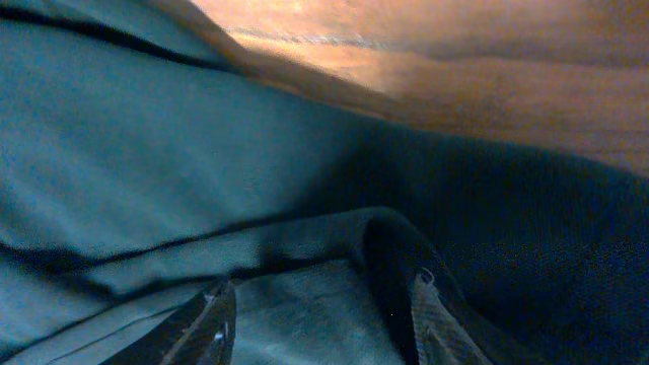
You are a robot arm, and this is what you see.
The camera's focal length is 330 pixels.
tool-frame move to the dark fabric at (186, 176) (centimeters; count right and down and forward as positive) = -5.9, -1.4, 5.8
